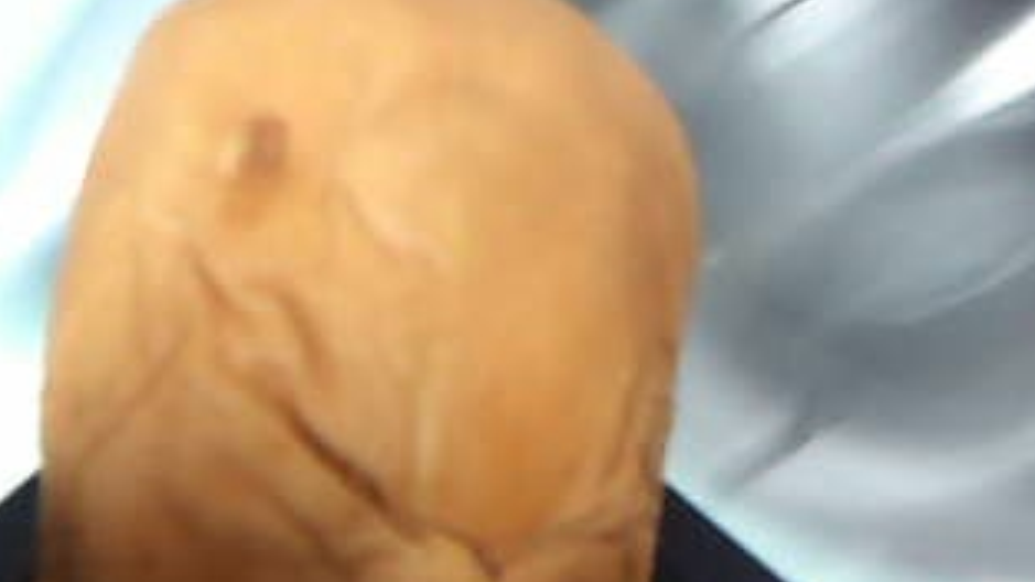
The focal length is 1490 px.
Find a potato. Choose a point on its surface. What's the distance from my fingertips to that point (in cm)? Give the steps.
Where the fingertips would meet: pixel (332, 505), depth ≈ 12.3 cm
Potato: pixel (362, 418), depth ≈ 9.3 cm
Forward = object depth - fingertip depth = 9.3 - 12.3 = -3.0 cm
Right of the fingertips ≈ 0.2 cm
Down from the fingertips ≈ -1.3 cm
Total distance = √(forward² + right² + down²) = √((-3.0)² + 0.2² + (-1.3)²) = 3.3 cm
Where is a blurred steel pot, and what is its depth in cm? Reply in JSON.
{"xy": [990, 90], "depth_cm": 23.6}
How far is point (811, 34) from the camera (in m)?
0.240
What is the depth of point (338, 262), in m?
0.095
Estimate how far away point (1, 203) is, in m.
0.241
